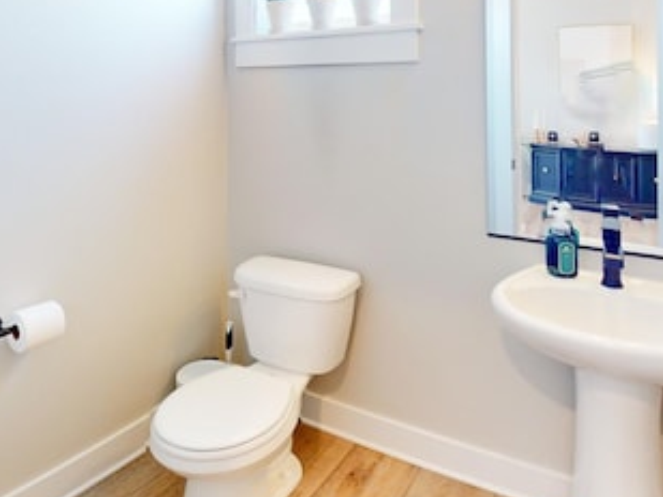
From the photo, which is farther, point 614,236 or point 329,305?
point 329,305

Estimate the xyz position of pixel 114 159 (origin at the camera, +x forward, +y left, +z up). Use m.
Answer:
(1.90, 0.69, 0.29)

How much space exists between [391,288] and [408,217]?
0.83 ft

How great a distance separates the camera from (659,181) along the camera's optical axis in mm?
1689

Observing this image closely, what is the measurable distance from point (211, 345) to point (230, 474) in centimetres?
89

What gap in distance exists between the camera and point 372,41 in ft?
6.54

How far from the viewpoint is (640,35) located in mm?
1663

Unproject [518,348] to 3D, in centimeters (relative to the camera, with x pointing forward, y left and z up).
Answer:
(192, -56, -30)

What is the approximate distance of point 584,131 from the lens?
1.77 metres

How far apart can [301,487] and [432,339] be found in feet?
2.07

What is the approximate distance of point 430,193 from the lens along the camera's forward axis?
1.99 meters

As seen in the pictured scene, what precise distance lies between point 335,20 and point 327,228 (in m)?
0.73

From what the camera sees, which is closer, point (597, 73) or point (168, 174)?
point (597, 73)

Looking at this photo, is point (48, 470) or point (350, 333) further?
point (350, 333)

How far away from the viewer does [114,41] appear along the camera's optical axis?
185cm

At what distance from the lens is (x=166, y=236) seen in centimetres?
214

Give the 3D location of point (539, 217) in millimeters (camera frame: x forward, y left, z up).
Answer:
(1858, -608, 95)

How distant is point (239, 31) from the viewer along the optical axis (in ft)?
7.44

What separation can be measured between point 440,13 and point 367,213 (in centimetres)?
68

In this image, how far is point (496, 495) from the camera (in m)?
1.97

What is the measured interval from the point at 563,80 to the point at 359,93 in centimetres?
63
